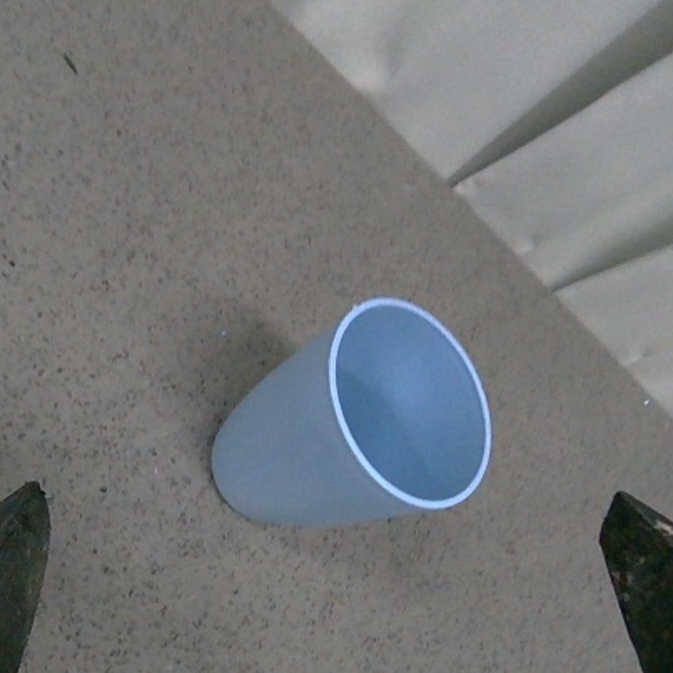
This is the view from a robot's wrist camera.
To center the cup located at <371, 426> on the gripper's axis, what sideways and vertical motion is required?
Right: 4.1 cm and down: 9.5 cm.
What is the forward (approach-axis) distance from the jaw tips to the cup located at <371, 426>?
17.5 cm.
